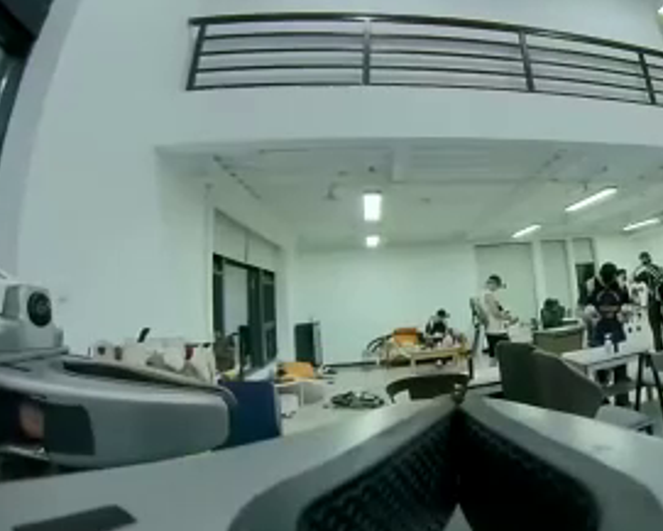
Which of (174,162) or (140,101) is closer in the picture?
(140,101)

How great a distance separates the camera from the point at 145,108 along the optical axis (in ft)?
9.475

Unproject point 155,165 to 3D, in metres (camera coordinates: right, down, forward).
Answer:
(-1.520, -0.796, 3.141)

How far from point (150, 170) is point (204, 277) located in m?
1.402

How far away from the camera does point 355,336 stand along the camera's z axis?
285.56 inches

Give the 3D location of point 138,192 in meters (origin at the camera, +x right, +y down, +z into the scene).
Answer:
(-1.535, -0.528, 2.924)

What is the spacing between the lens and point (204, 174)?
4046 millimetres

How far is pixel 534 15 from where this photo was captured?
3196 mm

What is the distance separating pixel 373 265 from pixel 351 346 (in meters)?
1.610

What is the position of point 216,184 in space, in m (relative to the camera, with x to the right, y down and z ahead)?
(-1.350, -0.896, 4.373)

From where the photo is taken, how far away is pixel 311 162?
13.561ft

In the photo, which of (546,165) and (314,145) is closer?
(314,145)

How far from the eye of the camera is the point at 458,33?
10.413 feet

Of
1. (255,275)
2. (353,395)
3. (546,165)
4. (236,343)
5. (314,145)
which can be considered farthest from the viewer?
(255,275)

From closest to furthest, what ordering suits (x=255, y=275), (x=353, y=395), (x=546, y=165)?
1. (x=546, y=165)
2. (x=353, y=395)
3. (x=255, y=275)

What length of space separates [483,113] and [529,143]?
517 millimetres

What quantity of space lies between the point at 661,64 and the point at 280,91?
453.7cm

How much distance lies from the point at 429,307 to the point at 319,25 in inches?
215.40

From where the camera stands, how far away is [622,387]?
8.758 feet

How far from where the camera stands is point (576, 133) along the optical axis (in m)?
2.740

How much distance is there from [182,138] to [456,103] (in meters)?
2.357

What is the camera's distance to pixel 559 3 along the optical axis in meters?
3.188
